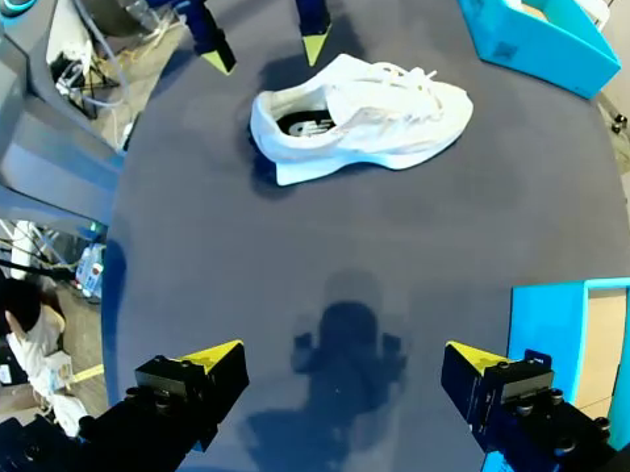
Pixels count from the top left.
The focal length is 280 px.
Input: Depth to the shoebox at [546, 343], please. Answer in centimetres. A rough figure will do.
Output: 25 cm.
Input: how far away is the spot at pixel [287, 284] from the camera in this shot
Answer in centimetres. A rough figure will do.
Output: 34 cm.
Input: Give the depth of the spot at pixel [243, 266] relative to the camera. Answer in centimetres. A rough figure will do.
Output: 35 cm.
